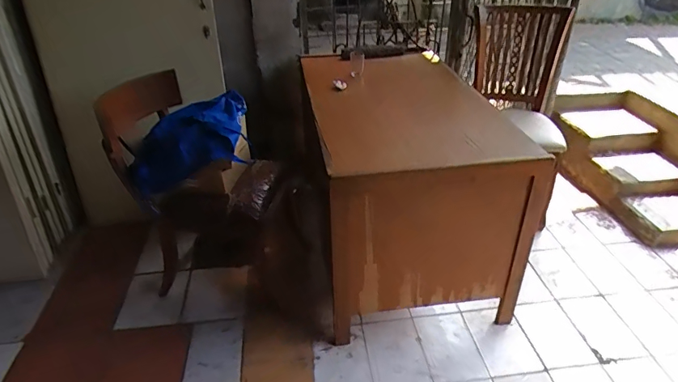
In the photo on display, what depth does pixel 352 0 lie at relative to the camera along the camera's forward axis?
7.818 feet

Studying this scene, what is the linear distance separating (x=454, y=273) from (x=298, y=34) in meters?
1.49

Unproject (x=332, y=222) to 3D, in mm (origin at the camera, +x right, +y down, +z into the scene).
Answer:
(-20, 100, 1458)

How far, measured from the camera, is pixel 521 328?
175.6 cm

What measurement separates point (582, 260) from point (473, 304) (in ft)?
2.08

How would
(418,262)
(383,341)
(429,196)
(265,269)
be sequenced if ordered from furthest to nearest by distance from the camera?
(265,269) > (383,341) > (418,262) > (429,196)

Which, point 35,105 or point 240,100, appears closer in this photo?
point 240,100

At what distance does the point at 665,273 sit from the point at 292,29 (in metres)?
2.04

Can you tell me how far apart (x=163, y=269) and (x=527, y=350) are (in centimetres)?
155.4

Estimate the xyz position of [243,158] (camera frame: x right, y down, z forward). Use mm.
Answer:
(-362, -125, 1723)

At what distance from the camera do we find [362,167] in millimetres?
1812

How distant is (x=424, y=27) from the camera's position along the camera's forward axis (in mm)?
2414

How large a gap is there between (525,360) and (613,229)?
1.05 meters

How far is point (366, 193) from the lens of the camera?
1.35 m

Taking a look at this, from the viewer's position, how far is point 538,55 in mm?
2248

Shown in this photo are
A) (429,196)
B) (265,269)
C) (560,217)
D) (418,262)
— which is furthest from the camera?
(560,217)

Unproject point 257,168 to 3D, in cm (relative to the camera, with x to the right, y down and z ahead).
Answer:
(-32.5, -8.9, 180.9)

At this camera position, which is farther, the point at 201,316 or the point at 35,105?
the point at 35,105

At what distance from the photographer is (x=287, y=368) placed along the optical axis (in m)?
1.63

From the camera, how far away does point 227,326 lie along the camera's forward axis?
69.60 inches

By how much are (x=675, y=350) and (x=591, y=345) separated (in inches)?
11.56

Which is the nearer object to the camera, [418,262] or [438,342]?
[418,262]

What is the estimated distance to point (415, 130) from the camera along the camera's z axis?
1828mm
